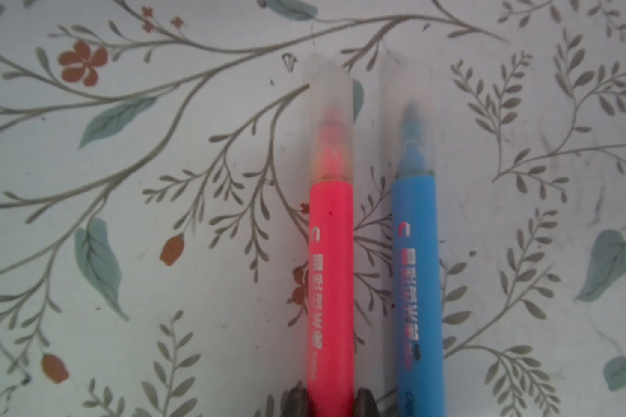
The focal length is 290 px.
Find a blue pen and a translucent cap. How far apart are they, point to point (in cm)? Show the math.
Blue pen: at (418, 319), depth ~ 9.2 cm
Translucent cap: at (330, 87), depth ~ 10.6 cm
Difference across the image ~ 8.2 cm
Depth difference = 10.6 - 9.2 = 1.4 cm
Distance = sqrt(difference across the image**2 + depth difference**2) = sqrt(8.2**2 + 1.4**2) = 8.3 cm
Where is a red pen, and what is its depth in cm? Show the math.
Location: (330, 369)
Opposite edges: (308, 283), (353, 283)
Size in pixels = 353 - 308 = 45 px
Real size ~ 1.4 cm
Depth = focal length * real size / size in pixels = 290 * 1.4 / 45 = 9.0 cm
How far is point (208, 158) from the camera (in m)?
0.10
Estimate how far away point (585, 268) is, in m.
0.11
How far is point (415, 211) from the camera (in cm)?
9.4
